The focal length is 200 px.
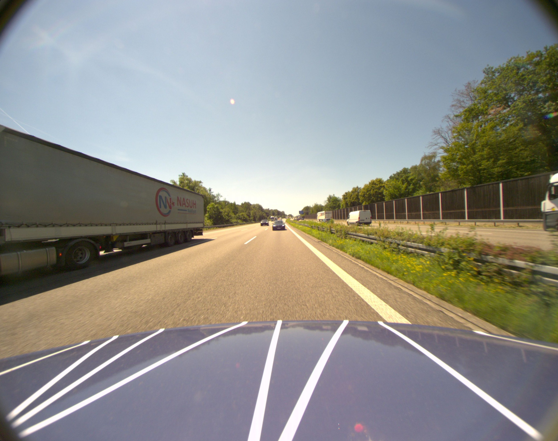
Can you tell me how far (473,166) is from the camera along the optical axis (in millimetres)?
26152

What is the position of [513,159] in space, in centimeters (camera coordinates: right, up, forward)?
(2666, 722, 2235)

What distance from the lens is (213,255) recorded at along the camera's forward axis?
31.2ft

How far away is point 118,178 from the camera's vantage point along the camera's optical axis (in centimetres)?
859

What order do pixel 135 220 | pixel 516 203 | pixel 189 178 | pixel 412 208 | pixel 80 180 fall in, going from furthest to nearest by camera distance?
pixel 189 178 → pixel 412 208 → pixel 516 203 → pixel 135 220 → pixel 80 180

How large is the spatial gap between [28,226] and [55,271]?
163cm

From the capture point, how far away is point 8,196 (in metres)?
5.09

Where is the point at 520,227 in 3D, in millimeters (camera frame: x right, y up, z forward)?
(22294, -485, 18202)

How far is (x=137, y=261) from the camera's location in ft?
28.4

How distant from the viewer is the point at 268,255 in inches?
368

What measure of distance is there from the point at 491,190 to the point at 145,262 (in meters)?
33.5

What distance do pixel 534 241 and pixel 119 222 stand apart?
2061cm

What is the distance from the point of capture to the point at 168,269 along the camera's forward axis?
7018 millimetres

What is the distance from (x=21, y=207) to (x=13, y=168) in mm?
1024

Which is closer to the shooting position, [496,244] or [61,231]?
[61,231]

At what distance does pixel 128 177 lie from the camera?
361 inches

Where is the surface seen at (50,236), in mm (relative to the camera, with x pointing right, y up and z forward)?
(-6991, -411, 5959)

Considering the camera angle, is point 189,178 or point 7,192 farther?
point 189,178

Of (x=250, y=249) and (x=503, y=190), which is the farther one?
(x=503, y=190)

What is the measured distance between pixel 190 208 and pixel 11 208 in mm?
10377

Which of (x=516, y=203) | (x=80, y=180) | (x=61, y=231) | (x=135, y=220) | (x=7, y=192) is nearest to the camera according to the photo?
(x=7, y=192)

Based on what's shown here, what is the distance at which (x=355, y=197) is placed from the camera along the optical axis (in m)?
67.2

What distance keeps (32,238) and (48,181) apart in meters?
1.75
